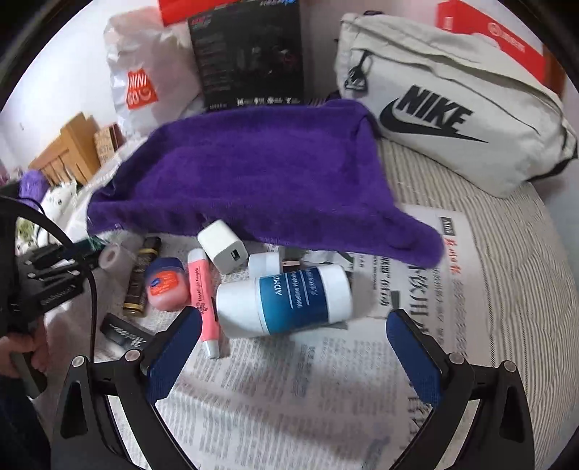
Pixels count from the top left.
What's the camera's distance to the spot at pixel <380, 389> in metres? Answer in a sentence.
Answer: I'd estimate 0.107 meters.
In terms of distance to the camera, which is greater: the spot at pixel <389, 194> or the spot at pixel <270, 196>? Answer in a sentence.
Answer: The spot at pixel <270, 196> is farther.
The spot at pixel <270, 196> to the spot at pixel <348, 163>, how far in metres? Answer in a sentence.
Answer: It comes to 0.096 meters.
